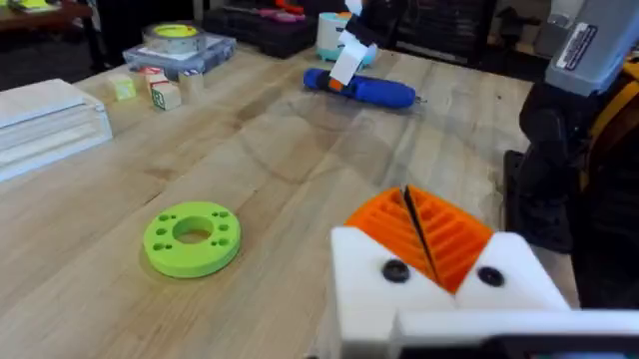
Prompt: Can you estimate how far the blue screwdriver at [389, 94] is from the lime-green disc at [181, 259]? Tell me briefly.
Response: Straight line: 45.6 cm.

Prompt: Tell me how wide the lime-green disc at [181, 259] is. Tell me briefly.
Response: Close to 8.7 cm.

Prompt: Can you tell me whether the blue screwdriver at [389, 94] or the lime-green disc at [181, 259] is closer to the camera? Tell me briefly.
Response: The nearer one is the lime-green disc.

